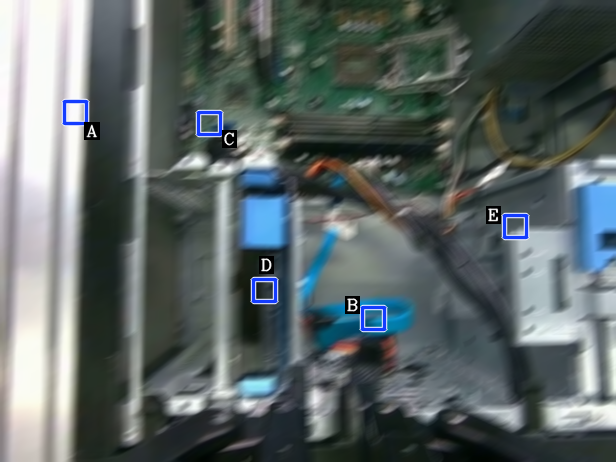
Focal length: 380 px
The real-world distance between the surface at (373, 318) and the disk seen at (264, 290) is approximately 62 mm.
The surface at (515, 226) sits 257 mm from the camera.
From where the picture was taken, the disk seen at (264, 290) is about 200 mm away.
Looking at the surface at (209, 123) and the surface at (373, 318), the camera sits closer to the surface at (373, 318).
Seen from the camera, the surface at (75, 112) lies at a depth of 179 mm.
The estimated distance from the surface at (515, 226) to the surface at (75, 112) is 268 mm.
